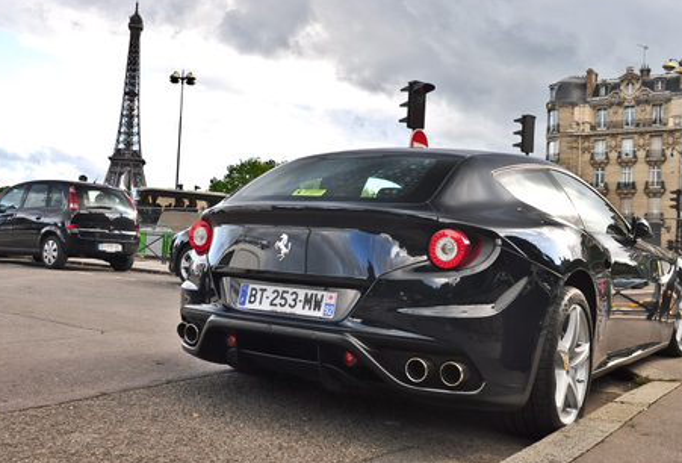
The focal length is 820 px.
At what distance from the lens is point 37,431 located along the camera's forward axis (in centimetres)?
348

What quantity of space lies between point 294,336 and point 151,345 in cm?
272

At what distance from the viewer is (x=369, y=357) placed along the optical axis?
3573 millimetres

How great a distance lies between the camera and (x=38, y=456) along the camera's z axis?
3.15m

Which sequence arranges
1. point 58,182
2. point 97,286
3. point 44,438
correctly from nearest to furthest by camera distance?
point 44,438 → point 97,286 → point 58,182

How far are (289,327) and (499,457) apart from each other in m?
1.10

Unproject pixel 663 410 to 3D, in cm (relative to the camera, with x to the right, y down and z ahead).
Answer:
(173, 96, 453)

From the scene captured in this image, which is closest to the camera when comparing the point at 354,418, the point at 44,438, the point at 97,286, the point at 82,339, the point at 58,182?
the point at 44,438

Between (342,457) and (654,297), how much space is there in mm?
3190

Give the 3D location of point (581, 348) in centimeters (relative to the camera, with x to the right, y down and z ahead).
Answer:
(123, 60, 429)

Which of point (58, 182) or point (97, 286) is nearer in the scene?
point (97, 286)

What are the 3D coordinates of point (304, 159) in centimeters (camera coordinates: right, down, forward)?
(-21, -42, 477)

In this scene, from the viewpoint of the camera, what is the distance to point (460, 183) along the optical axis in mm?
3902

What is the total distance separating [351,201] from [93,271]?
11.9 meters

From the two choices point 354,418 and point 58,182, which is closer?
point 354,418

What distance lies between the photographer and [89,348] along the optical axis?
5.75m

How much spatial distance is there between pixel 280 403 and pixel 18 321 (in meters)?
3.59

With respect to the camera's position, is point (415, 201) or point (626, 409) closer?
point (415, 201)

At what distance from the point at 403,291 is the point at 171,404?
4.70ft

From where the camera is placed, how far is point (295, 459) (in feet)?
11.2

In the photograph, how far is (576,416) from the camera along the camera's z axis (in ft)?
13.9

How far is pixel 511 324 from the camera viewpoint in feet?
11.7

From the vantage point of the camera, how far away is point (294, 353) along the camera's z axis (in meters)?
3.78
